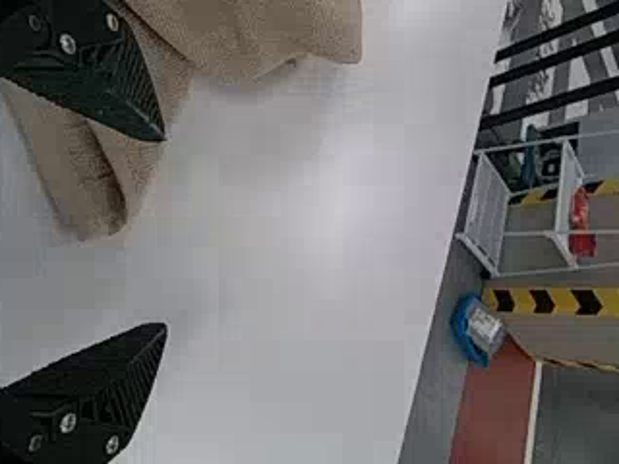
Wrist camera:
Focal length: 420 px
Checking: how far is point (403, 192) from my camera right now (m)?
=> Its depth is about 0.423 metres.
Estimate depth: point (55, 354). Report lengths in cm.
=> Roughly 21.0 centimetres from the viewpoint.
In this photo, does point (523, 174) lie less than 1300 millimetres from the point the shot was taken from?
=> no
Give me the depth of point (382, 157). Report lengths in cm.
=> Looks like 40.4 centimetres.
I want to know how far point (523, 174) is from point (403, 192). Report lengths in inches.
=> It comes to 95.2 inches.
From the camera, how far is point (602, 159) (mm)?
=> I'd say 2176 millimetres.
